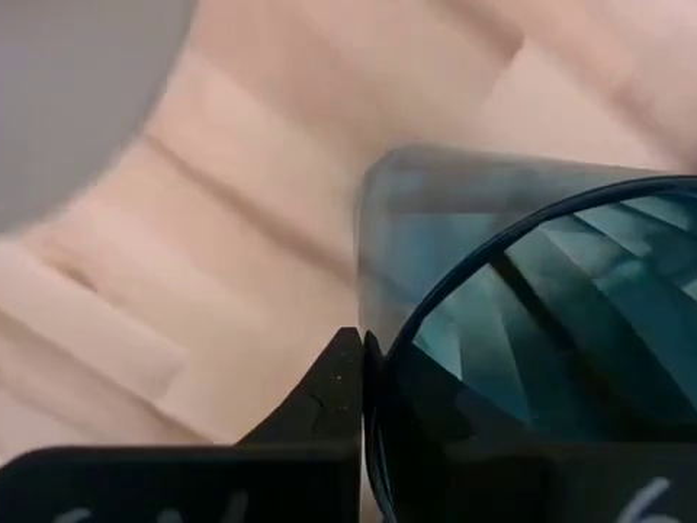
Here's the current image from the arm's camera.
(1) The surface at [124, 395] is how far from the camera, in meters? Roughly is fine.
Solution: Close to 0.28 meters.
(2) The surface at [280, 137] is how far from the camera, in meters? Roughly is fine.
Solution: Close to 0.24 meters.
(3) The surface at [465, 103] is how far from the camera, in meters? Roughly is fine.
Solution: Close to 0.24 meters.
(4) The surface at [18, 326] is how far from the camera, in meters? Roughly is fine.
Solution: Close to 0.26 meters.
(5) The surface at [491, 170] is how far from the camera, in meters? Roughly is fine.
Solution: Close to 0.24 meters.
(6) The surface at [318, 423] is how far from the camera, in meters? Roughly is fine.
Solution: Close to 0.06 meters.
